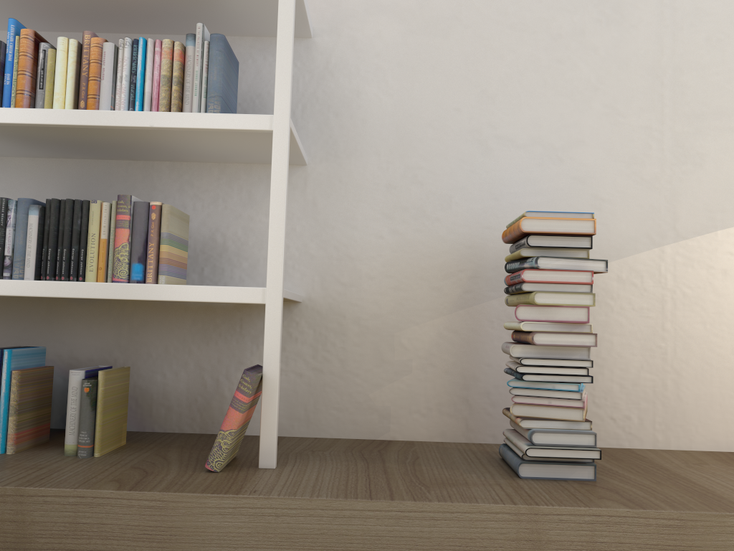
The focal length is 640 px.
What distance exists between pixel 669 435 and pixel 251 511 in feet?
4.66

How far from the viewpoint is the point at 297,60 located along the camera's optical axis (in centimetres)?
218

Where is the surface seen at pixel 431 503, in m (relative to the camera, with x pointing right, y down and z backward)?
(0.14, 0.49, -1.38)

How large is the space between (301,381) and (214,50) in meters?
1.05

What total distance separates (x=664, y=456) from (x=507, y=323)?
665 millimetres

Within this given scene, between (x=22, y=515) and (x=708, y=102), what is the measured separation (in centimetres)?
234

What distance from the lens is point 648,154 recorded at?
2.15 metres

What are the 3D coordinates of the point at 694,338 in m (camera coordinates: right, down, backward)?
(1.08, 0.21, -2.10)

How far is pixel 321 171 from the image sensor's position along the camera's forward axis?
7.08ft

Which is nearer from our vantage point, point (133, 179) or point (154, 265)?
point (154, 265)

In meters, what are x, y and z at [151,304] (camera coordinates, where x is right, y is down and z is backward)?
(-0.72, 0.10, -2.13)

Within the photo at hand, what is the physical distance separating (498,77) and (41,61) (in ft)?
4.66

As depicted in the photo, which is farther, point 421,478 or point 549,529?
point 421,478

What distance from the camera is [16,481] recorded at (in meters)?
1.44

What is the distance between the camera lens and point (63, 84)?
5.86ft

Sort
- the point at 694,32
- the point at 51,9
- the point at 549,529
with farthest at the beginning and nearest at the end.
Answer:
the point at 694,32 > the point at 51,9 > the point at 549,529

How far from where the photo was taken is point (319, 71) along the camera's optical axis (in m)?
2.18

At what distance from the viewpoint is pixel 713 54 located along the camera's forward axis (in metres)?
2.17

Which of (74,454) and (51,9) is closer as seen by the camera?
(74,454)

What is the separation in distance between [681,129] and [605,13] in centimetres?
47

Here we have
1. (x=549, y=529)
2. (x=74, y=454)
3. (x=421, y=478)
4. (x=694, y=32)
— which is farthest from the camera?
(x=694, y=32)

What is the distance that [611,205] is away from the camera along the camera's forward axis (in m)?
2.14

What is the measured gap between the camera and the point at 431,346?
211 cm
